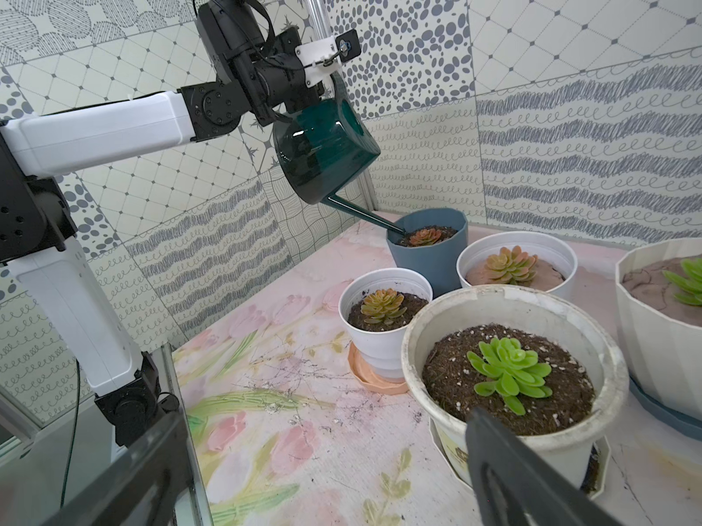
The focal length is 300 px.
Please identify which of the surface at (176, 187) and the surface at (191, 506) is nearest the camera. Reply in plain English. The surface at (191, 506) is nearer the lens.
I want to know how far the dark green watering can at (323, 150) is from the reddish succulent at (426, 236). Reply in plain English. It's about 8.9 inches.
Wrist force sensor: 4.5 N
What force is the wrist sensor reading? The wrist force sensor reads 4.5 N.
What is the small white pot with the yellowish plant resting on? It is resting on a peach-coloured saucer.
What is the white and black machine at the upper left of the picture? A robot arm
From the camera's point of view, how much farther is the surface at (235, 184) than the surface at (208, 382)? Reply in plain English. Around 6.9 inches deeper.
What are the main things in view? Robot arm, watering can, potted succulents, saucers, floral tabletop, patterned wall
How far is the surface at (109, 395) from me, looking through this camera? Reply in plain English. The depth is 14.7 inches.
